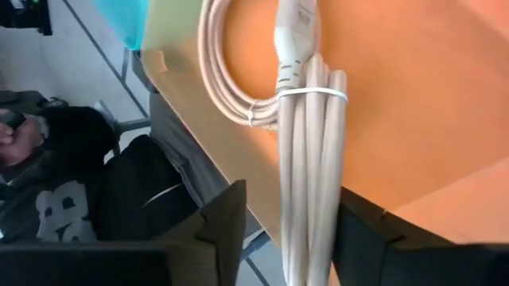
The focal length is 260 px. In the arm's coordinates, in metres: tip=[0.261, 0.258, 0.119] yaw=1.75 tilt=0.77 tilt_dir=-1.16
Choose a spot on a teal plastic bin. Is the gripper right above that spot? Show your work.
Teal plastic bin: pixel (122, 15)
Where the gripper would land: (380, 113)
Gap right in the picture ≈ -0.249 m
Gap up in the picture ≈ 0.054 m
Picture right, in the arm's axes = (cos(yaw), sin(yaw)) = (cos(1.75), sin(1.75)) = (-0.178, 0.984)
Picture up, in the arm's axes = (-sin(yaw), cos(yaw)) = (-0.984, -0.178)
Move = gap right × picture right + gap up × picture up = -0.249 × (-0.178, 0.984) + 0.054 × (-0.984, -0.178) = (-0.009, -0.255) m
Target = tip + move = (0.261, 0.258) + (-0.009, -0.255) = (0.252, 0.003) m
Length of the move = √((-0.009)² + (-0.255)²) = 0.255 m
Lined up (within 0.02 m)? 0.255 ≥ 0.02, so no
